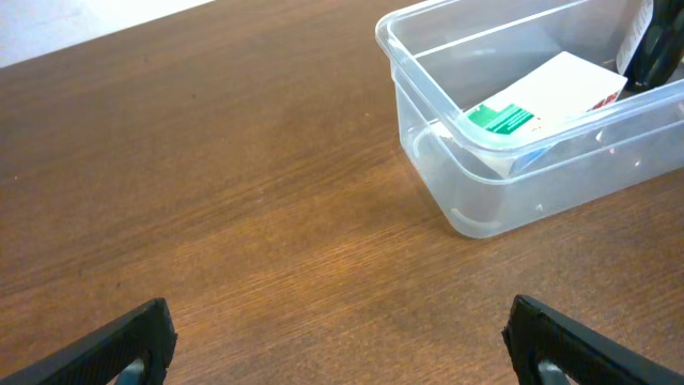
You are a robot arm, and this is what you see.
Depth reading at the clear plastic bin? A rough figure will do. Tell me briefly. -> I'd say 10 inches.
